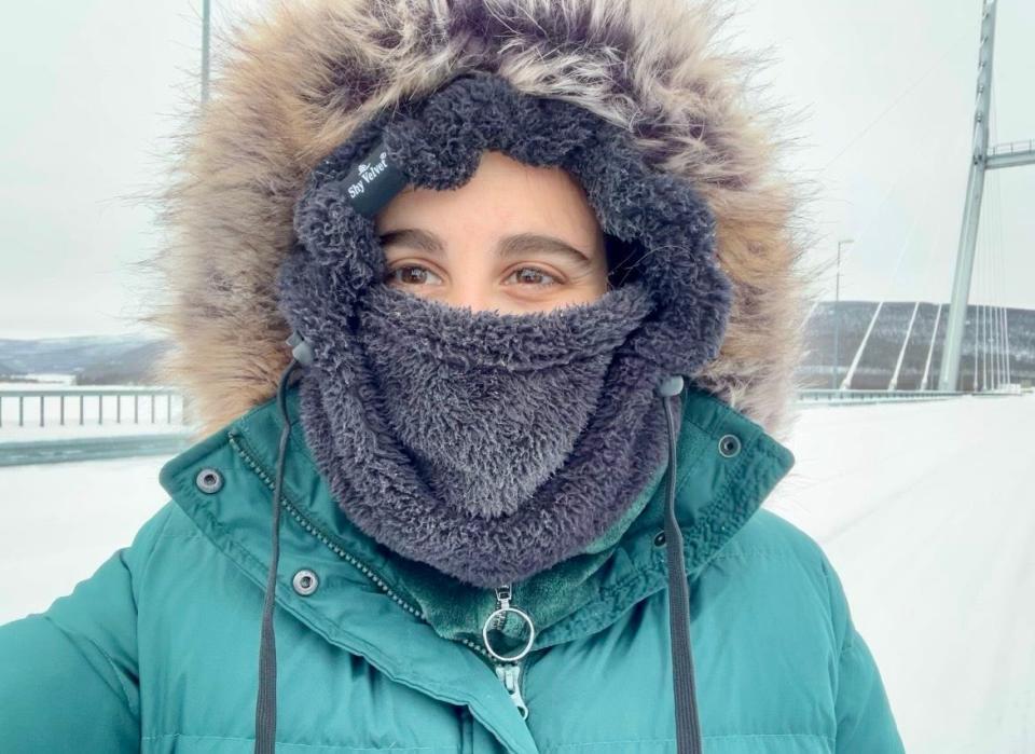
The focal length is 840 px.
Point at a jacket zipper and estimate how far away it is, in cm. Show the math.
Pixel: (367, 571)
Edge pixels: (226, 435), (526, 707)
Size in the image = √((526 − 226)² + (707 − 435)²) = 405 px
Actual size ≈ 22.3 cm
Distance from the camera = focal length × actual size / size in the image = 840 × 22.3 / 405 = 46.3 cm
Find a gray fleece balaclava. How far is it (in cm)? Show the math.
Pixel: (494, 383)
Edge pixels: (472, 581), (515, 90)
Size in the image = √((515 − 472)² + (581 − 90)²) = 493 px
Actual size ≈ 28.5 cm
Distance from the camera = focal length × actual size / size in the image = 840 × 28.5 / 493 = 48.6 cm
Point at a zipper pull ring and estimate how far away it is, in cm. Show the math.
Pixel: (501, 620)
Edge pixels: (501, 586), (512, 661)
Size in the image = √((512 − 501)² + (661 − 586)²) = 76 px
Actual size ≈ 4.2 cm
Distance from the camera = focal length × actual size / size in the image = 840 × 4.2 / 76 = 46.4 cm
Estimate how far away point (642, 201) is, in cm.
50.2
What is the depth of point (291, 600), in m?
0.438
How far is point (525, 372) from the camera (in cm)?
47.7
